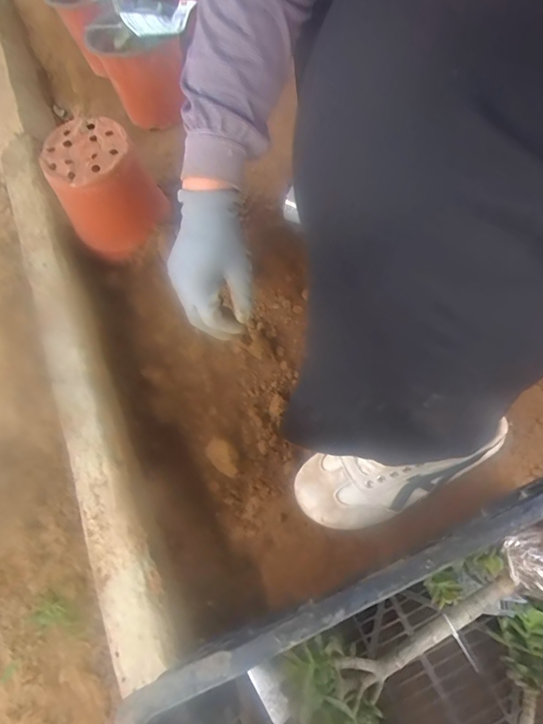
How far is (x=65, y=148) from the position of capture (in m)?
0.558

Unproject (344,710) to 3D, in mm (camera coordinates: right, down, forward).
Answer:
(60, 285, 345)

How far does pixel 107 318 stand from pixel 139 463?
21.4cm

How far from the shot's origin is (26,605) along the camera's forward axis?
0.509 metres

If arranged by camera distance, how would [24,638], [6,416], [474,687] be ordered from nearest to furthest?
[474,687] < [24,638] < [6,416]

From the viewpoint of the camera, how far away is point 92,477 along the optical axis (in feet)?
1.562

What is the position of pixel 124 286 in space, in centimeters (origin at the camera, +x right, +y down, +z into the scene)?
(-21.3, -10.9, 61.3)

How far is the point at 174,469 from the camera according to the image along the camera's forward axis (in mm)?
494

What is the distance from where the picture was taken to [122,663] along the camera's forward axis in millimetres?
402

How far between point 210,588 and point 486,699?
271mm

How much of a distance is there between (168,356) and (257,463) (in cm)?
19.1

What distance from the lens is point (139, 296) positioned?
61.0 cm

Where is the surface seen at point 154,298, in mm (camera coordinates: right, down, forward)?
(-171, -92, 617)

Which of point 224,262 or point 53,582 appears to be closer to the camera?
point 224,262

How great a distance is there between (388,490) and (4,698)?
0.486 meters

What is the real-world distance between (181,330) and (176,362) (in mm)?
53

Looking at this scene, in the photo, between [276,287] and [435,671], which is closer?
[435,671]

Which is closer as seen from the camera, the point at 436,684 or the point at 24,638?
the point at 436,684

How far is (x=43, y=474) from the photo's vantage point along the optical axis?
1.960 ft

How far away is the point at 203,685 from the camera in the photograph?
9.23 inches

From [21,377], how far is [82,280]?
0.192 meters

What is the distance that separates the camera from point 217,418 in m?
0.536

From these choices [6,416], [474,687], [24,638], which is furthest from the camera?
[6,416]
